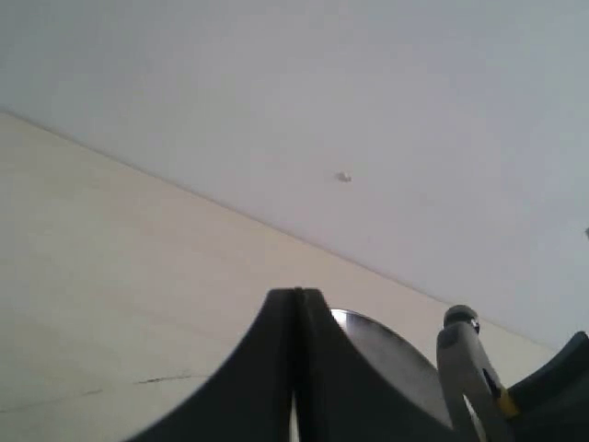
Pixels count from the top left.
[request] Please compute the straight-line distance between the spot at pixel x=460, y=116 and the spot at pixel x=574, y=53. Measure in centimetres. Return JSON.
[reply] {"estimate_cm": 15.9}
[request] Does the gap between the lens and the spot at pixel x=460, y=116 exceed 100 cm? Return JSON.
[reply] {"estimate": false}
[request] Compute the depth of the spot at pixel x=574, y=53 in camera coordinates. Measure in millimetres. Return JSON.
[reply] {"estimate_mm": 598}
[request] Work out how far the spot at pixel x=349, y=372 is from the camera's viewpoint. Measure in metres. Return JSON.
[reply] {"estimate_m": 0.078}
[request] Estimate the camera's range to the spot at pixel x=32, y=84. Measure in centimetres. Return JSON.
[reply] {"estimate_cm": 61.6}
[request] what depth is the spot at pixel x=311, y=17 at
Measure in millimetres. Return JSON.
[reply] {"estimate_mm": 579}
